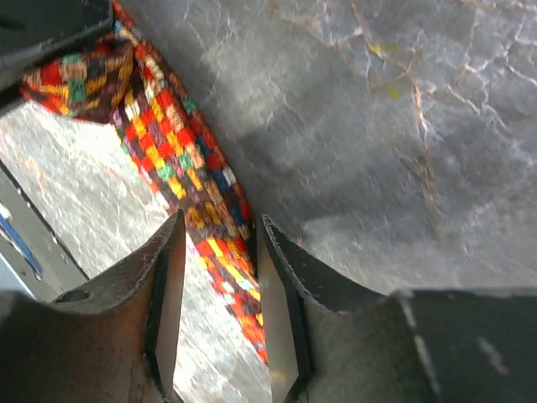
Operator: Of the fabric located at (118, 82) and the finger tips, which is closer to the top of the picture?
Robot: The fabric located at (118, 82) is closer to the top edge than the finger tips.
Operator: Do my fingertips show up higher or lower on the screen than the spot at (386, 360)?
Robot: In the picture, the fingertips appear higher than the spot at (386, 360).
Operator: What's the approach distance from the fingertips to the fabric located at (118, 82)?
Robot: The approach depth from the fingertips to the fabric is about 0.035 metres.
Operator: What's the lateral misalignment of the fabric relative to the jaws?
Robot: Seen from the wrist camera, the fabric is offset from the fingertips by 0.037 metres left.
